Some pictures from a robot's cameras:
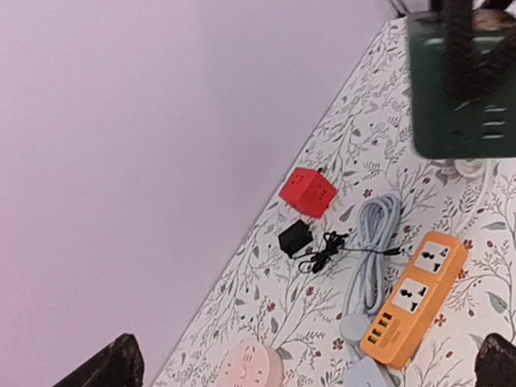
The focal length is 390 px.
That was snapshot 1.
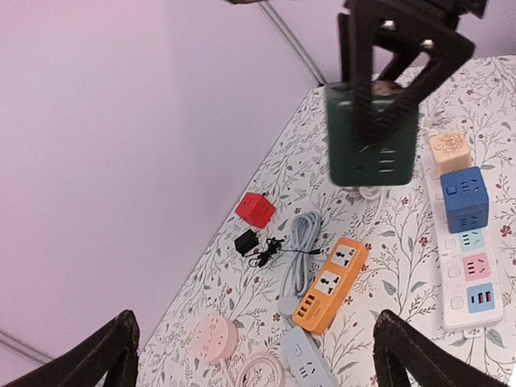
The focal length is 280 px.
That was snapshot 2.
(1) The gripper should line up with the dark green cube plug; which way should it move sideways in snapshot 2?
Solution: Right
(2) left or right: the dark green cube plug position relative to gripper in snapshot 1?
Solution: Right
